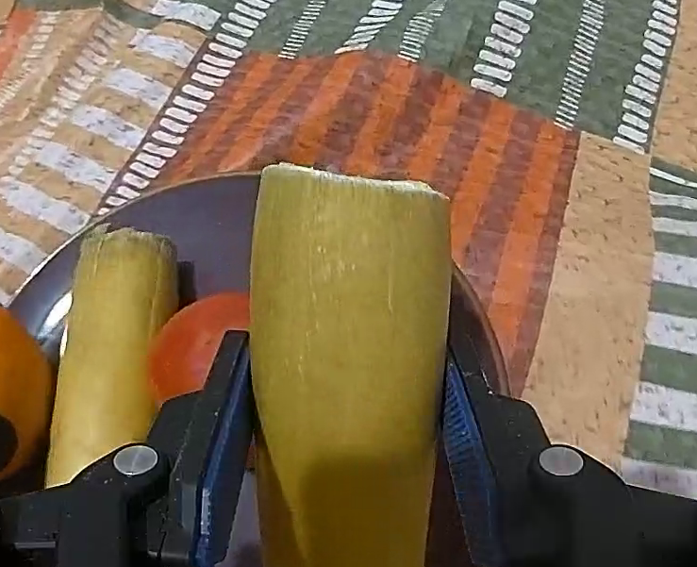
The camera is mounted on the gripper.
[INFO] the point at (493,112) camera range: 9.3 inches
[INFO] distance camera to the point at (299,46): 10.2 inches
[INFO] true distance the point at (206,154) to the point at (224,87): 1.8 inches
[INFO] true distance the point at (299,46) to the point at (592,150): 5.6 inches
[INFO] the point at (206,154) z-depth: 9.2 inches
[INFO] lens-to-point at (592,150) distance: 9.0 inches
